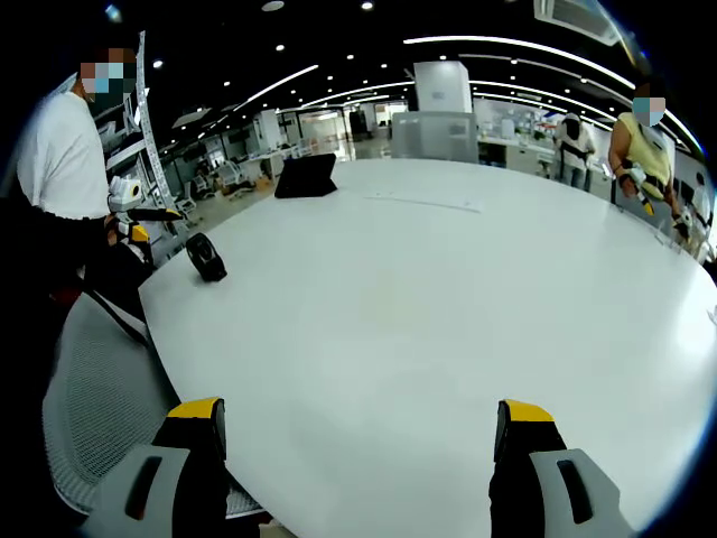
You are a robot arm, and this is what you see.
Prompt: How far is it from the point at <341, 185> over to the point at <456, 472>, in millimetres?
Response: 731 millimetres

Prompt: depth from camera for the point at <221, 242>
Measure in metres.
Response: 0.517 metres

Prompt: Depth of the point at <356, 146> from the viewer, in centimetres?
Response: 449.1 centimetres

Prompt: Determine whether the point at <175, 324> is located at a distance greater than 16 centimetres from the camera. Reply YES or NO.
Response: YES

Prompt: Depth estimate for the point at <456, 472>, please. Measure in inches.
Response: 5.0 inches

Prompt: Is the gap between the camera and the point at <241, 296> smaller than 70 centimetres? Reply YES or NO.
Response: YES

